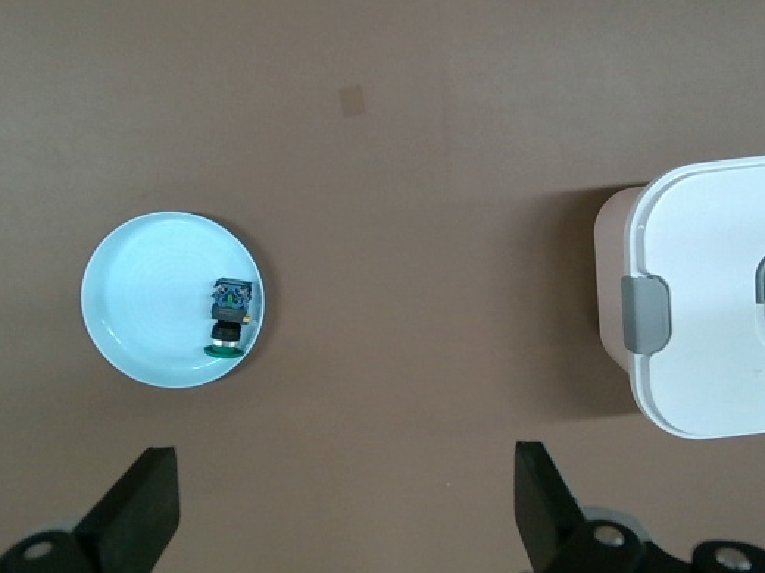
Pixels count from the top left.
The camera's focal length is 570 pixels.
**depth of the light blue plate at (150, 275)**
It's 59.3 centimetres away.

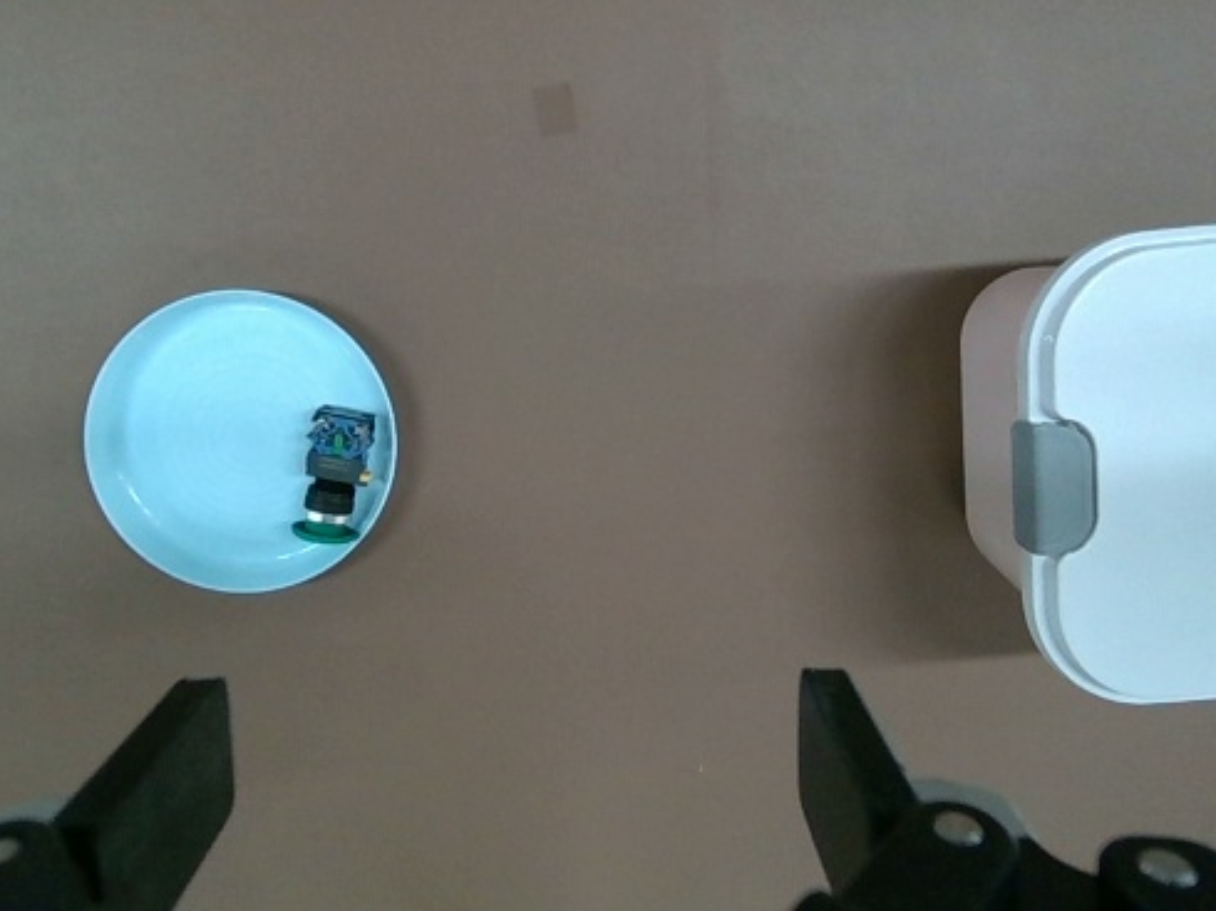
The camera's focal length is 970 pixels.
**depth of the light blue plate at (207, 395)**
It's 58.6 centimetres away.

